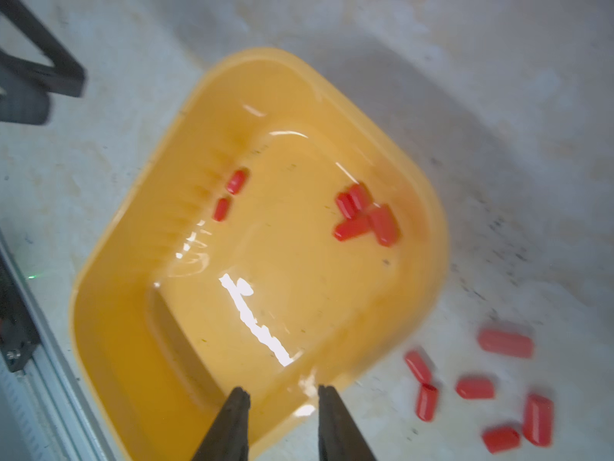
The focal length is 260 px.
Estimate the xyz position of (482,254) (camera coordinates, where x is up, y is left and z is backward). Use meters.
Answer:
(-0.014, -0.103, -0.162)

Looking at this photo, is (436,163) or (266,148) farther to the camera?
(266,148)

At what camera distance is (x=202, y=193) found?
7.81 inches

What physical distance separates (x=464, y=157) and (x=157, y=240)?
0.225m

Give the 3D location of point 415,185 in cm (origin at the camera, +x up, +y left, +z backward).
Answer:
(1.6, -4.3, -11.0)

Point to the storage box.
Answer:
(108, 339)

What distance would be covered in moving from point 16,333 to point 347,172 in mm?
439

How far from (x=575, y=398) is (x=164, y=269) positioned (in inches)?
11.51

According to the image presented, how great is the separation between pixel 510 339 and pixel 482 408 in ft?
0.145

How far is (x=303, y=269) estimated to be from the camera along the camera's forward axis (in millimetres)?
190

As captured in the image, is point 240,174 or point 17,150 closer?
point 240,174

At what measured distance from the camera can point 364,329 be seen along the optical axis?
170 mm

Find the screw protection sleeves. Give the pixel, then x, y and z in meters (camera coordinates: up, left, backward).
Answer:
[505,342], at (-0.059, -0.111, -0.152)

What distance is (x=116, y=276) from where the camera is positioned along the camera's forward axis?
0.636 ft

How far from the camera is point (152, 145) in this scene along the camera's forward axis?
0.787ft

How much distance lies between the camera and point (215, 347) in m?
0.213

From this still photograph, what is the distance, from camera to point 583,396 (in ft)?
0.486

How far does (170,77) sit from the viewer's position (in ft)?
0.766
